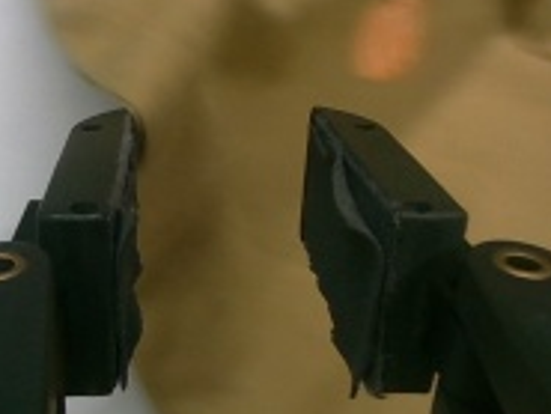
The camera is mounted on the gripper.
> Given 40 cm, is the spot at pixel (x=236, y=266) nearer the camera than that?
yes
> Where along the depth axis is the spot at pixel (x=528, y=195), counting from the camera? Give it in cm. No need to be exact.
18 cm from the camera.
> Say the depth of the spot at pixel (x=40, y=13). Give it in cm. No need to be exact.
That's 18 cm.
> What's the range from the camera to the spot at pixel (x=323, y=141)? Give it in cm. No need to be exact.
11 cm from the camera.
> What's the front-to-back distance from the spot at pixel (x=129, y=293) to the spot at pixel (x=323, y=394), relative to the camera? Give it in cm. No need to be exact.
The spot at pixel (x=323, y=394) is 6 cm farther back.
